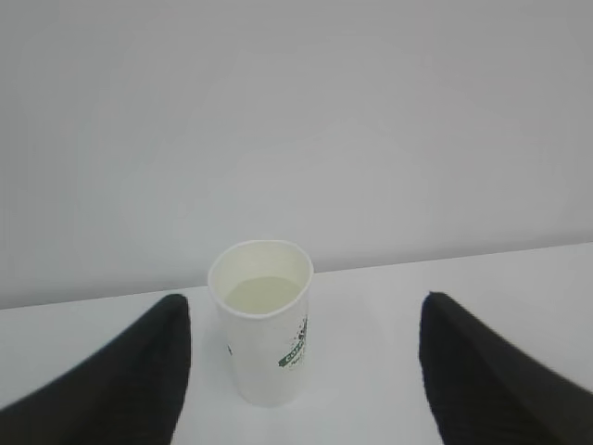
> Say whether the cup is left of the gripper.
Yes.
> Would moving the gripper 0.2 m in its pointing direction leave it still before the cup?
No.
